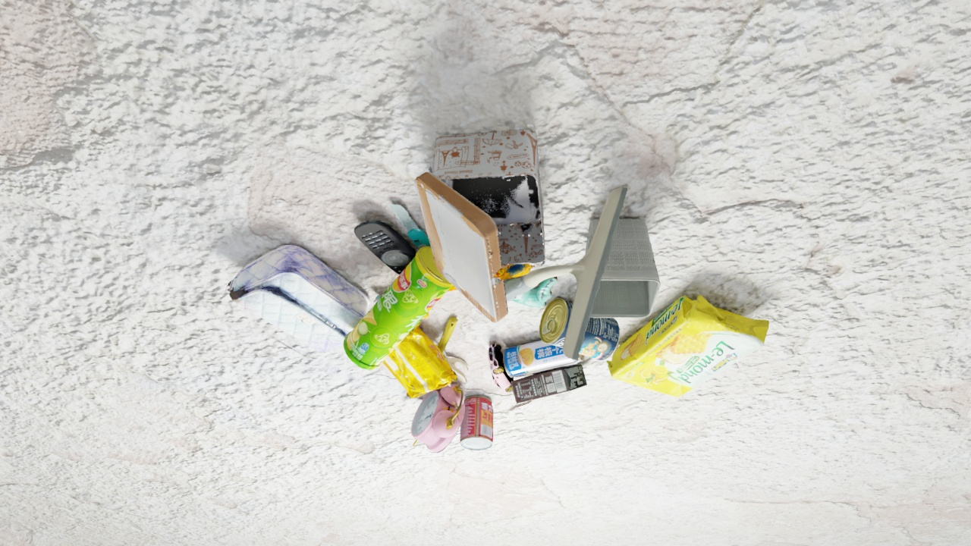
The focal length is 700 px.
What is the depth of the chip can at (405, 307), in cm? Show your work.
Edges: (436, 267), (349, 357)
True span parallel to the image plane ≈ 18.6 cm
Span in pixels = √((436 - 349)² + (357 - 267)²) = 125 px
Depth = focal length · true span / span in pixels = 700 · 18.6 / 125 = 104.2 cm
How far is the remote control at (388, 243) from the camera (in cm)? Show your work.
Edges: (362, 222), (407, 264)
True span parallel to the image plane ≈ 8.9 cm
Span in pixels = √((407 - 362)² + (264 - 222)²) = 62 px
Depth = focal length · true span / span in pixels = 700 · 8.9 / 62 = 100.5 cm
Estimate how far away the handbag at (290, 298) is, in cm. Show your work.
Edges: (249, 263), (351, 331)
True span parallel to the image plane ≈ 19.0 cm
Span in pixels = √((351 - 249)² + (331 - 263)²) = 123 px
Depth = focal length · true span / span in pixels = 700 · 19.0 / 123 = 108.1 cm
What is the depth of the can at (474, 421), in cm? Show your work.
Edges: (477, 394), (476, 450)
True span parallel to the image plane ≈ 11.2 cm
Span in pixels = √((477 - 476)² + (450 - 394)²) = 56 px
Depth = focal length · true span / span in pixels = 700 · 11.2 / 56 = 140.0 cm
